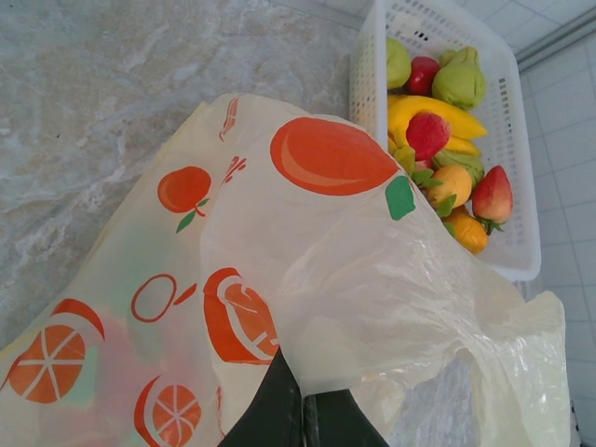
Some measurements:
I want to know how far point (154, 61) is from the camera. ~365 mm.
Would point (60, 375) be more than 500 mm from the camera in this shot? No.
What distance is point (414, 402) from the camera at? ~440 mm.
In terms of distance from the camera, by what margin does point (415, 155) exceed point (383, 132)? ~70 mm.
Camera-to-point (549, 126) range? ~698 mm.
If you measured straight from point (154, 61) to point (60, 375) with a ruler, what would you get? ~295 mm.
If you measured straight from point (415, 155) to point (549, 126) with a ruler, what would you get? ~459 mm.
Camera distance of point (572, 257)? ~669 mm.
